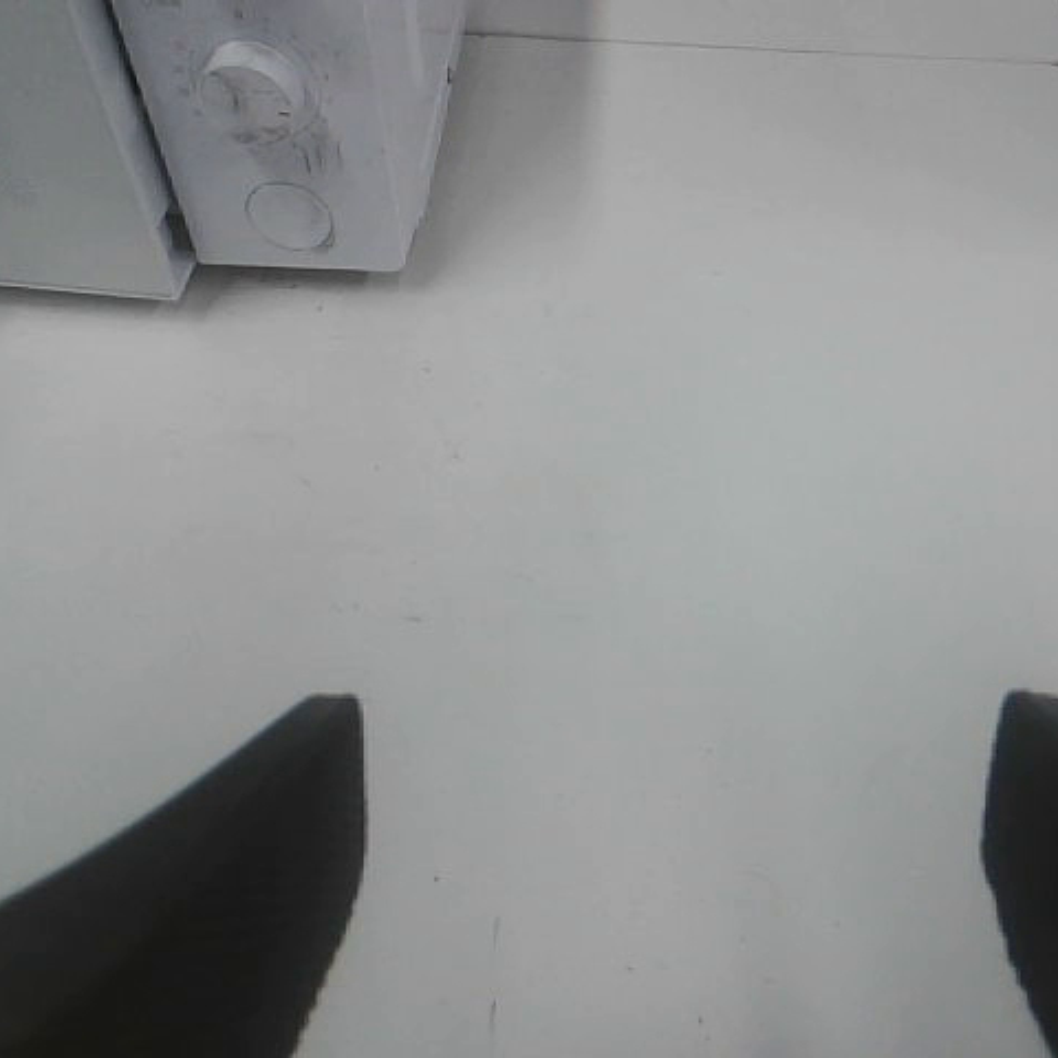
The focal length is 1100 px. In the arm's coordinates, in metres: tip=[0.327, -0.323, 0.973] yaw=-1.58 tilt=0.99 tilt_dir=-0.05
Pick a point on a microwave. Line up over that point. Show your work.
Microwave: pixel (159, 137)
Spot straight below the gripper: below the picture
Error right in the picture ≈ -0.194 m
Error up in the picture ≈ 0.336 m
Picture right, in the arm's axes = (cos(yaw), sin(yaw)) = (cos(-1.58), sin(-1.58)) = (-0.009, -1.000)
Picture up, in the arm's axes = (-sin(yaw), cos(yaw)) = (1.000, -0.009)
Move = error right · picture right + error up · picture up = -0.194 · (-0.009, -1.000) + 0.336 · (1.000, -0.009) = (0.338, 0.191) m
Goal = tip + move = (0.327, -0.323) + (0.338, 0.191) = (0.665, -0.132) m
Length of the move = √(0.338² + 0.191²) = 0.388 m
Lined up already (within 0.02 m)? 0.388 ≥ 0.02, so no
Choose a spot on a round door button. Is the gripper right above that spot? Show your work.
Round door button: pixel (287, 214)
Spot straight below the gripper: below the picture
Error right in the picture ≈ -0.150 m
Error up in the picture ≈ 0.333 m
Picture right, in the arm's axes = (cos(yaw), sin(yaw)) = (cos(-1.58), sin(-1.58)) = (-0.009, -1.000)
Picture up, in the arm's axes = (-sin(yaw), cos(yaw)) = (1.000, -0.009)
Move = error right · picture right + error up · picture up = -0.150 · (-0.009, -1.000) + 0.333 · (1.000, -0.009) = (0.334, 0.147) m
Goal = tip + move = (0.327, -0.323) + (0.334, 0.147) = (0.661, -0.176) m
Length of the move = √(0.334² + 0.147²) = 0.365 m
Lined up (within 0.02 m)? 0.365 ≥ 0.02, so no
